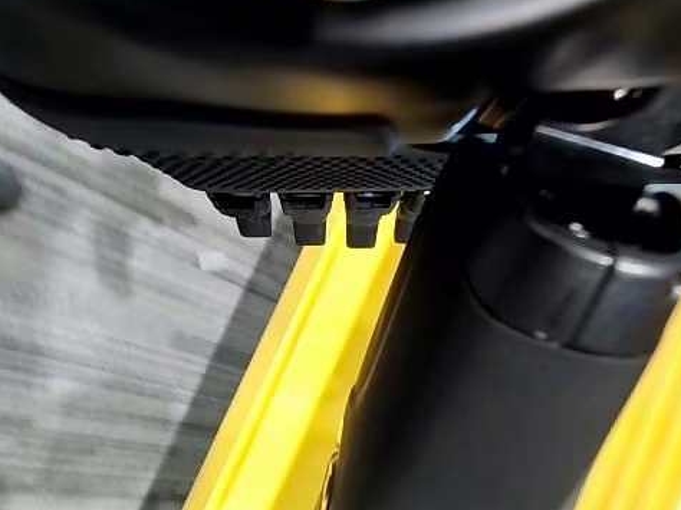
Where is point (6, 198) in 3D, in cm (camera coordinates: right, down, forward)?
(-38.6, -6.4, 51.6)

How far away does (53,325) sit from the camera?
56.6 cm

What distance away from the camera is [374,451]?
0.096 meters

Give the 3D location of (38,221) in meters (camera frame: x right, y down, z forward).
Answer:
(-0.367, -0.039, 0.540)

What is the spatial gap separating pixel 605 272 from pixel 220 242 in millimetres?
668

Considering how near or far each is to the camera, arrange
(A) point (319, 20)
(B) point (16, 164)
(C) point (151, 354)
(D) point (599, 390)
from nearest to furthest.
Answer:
(A) point (319, 20) → (D) point (599, 390) → (B) point (16, 164) → (C) point (151, 354)

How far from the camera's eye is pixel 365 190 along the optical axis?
0.350ft

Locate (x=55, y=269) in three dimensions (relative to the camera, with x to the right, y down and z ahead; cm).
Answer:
(-36.0, 1.9, 55.8)

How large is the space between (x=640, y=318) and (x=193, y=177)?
0.085 m

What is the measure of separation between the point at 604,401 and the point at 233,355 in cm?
72.2

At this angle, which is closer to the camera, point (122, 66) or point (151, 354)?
point (122, 66)

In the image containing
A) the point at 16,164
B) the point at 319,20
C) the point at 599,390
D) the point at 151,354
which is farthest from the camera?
the point at 151,354

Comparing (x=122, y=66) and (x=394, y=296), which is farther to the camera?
(x=394, y=296)

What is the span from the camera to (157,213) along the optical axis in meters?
0.623

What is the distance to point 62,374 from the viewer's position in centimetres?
57.9

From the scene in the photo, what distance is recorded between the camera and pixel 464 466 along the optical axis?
8.5 centimetres

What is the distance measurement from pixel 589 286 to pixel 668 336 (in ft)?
0.891

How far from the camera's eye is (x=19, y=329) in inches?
21.44

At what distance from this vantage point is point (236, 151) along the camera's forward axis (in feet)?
0.235

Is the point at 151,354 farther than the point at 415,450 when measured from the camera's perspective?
Yes

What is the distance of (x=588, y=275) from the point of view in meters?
0.062

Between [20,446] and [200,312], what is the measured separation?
0.921ft
